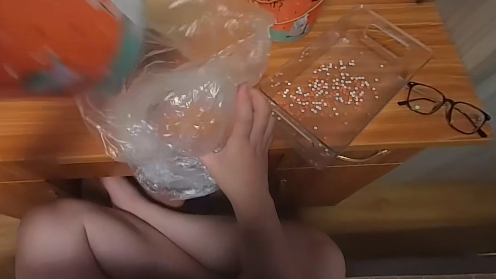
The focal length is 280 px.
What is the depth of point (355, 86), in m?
0.46
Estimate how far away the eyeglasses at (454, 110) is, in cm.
48.0
